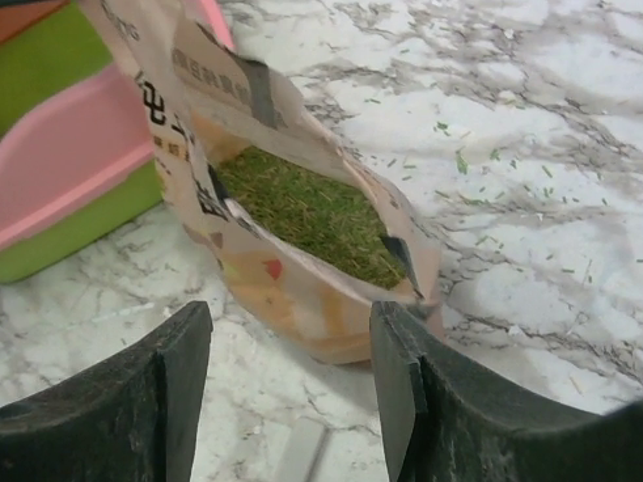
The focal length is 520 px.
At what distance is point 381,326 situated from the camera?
12.8 cm

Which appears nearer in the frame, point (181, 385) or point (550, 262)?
point (181, 385)

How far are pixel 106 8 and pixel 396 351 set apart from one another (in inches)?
9.89

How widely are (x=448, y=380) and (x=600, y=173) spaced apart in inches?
14.21

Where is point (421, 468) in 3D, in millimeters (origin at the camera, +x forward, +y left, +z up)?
(89, -17, -39)

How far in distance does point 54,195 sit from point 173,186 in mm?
154

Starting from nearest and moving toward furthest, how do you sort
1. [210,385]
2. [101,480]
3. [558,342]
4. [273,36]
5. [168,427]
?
[101,480], [168,427], [558,342], [210,385], [273,36]

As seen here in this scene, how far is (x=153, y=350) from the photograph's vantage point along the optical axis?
0.102 metres

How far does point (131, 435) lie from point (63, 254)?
459 mm

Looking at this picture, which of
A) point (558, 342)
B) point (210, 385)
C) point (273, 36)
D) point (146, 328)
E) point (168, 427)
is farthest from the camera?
point (273, 36)

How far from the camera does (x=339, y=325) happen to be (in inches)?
11.05

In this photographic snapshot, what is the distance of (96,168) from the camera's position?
410mm

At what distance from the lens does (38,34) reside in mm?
563

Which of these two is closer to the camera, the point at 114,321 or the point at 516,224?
the point at 516,224

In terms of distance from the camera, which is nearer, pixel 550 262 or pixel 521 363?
pixel 521 363

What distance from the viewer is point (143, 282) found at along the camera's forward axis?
18.06 inches

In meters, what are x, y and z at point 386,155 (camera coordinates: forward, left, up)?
(0.448, -0.057, 0.074)

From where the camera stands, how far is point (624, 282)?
346mm

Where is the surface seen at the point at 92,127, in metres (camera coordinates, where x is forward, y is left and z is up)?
(0.389, 0.174, 0.086)

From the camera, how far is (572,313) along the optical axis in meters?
0.346

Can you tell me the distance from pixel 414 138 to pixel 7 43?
0.456 m

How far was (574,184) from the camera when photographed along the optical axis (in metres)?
0.388
